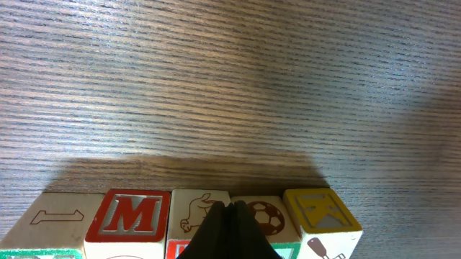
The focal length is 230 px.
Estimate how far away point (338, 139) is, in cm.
11.9
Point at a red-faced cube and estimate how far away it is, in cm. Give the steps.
Position in the image: (125, 234)
Edges: (92, 223), (165, 226)
Size in pixels = sqrt((165 - 92)**2 + (226 - 223)**2) = 73 px
Real size ~ 3.0 cm
Depth = focal length * real size / size in pixels = 230 * 3.0 / 73 = 9.5 cm
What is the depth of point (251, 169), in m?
0.120
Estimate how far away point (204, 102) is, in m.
0.100
